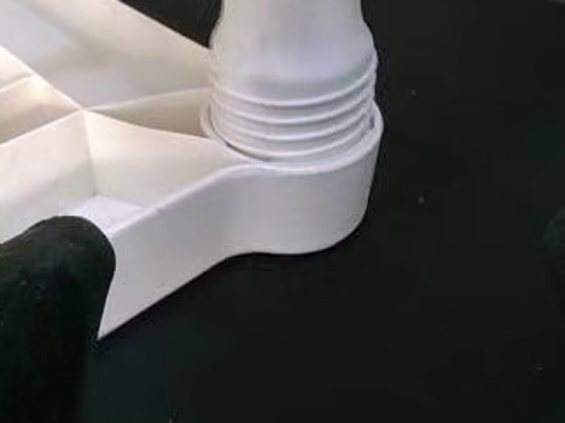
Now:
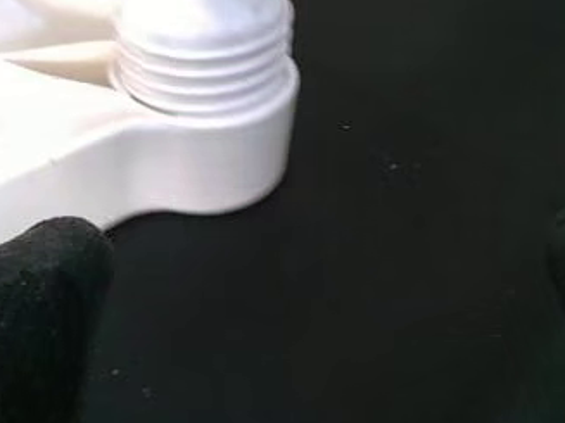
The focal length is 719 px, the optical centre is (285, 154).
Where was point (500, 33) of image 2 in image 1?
[527, 59]
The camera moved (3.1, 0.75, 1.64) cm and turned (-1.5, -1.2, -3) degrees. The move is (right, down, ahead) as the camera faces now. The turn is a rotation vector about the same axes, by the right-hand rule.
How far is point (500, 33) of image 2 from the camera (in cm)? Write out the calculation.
Match in image 1: (527, 59)
Lens distortion: small
Corrected for the turn = (527, 59) rotated by (1.5, 1.2, 3) degrees = (550, 52)
Shift in x = 550 − 500 = 50 px
Pixels from centre = 550 − 285 = 265 px
Depth = (focal length × move right − pixels from centre × move ahead) / shift = (719 × 3.1 − 265 × 1.64) / 50 = (2228.9 − 434.6) / 50 = 1794.3 / 50 = 35.9 cm
